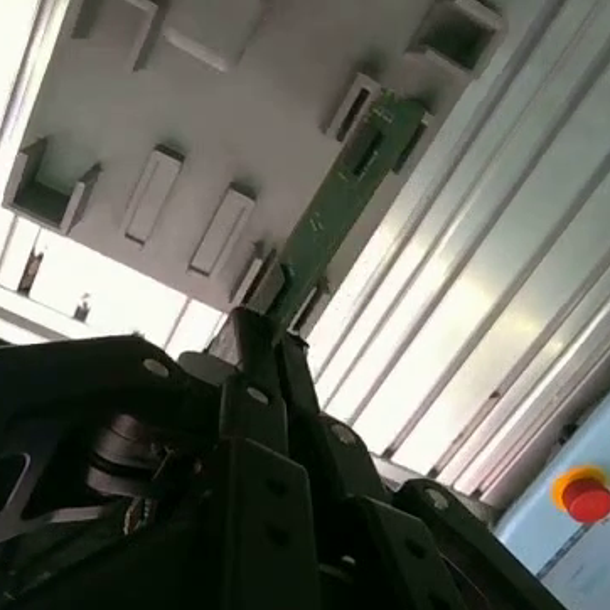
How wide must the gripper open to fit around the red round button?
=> 1.1 inches.
